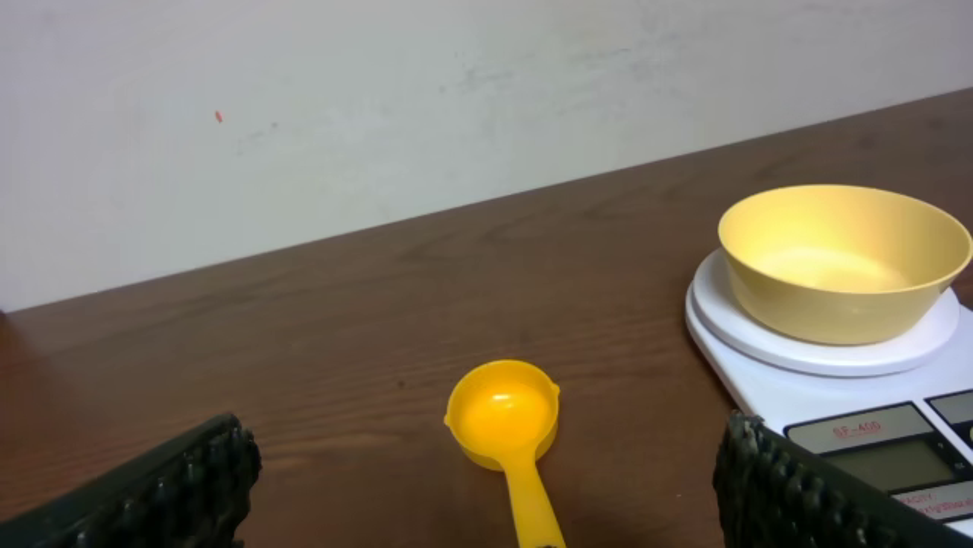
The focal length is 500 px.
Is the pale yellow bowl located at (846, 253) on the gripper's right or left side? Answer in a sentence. To line up with the pale yellow bowl located at (846, 253), the gripper must shift right.
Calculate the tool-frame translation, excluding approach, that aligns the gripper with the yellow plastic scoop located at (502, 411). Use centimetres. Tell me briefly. Move the gripper 0.8 cm right and 14.0 cm down.
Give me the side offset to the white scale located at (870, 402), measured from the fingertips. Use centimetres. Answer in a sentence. Laterally, the white scale located at (870, 402) lies away from the gripper tips by 19.5 cm right.
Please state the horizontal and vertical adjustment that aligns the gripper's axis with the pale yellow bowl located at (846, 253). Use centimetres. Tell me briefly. Move the gripper 22.8 cm right and 5.3 cm down.
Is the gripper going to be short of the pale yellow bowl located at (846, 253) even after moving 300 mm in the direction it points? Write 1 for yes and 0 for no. 0
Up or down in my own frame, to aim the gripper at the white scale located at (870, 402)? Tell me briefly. It's down in the gripper's frame.
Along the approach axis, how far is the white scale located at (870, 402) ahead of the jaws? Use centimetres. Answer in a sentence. Along where the gripper points, the separation between its tips and the white scale located at (870, 402) is 12.5 cm.
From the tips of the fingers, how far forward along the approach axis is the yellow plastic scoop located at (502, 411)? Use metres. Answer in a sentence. The axial distance from the jaws to the yellow plastic scoop located at (502, 411) is 0.168 m.
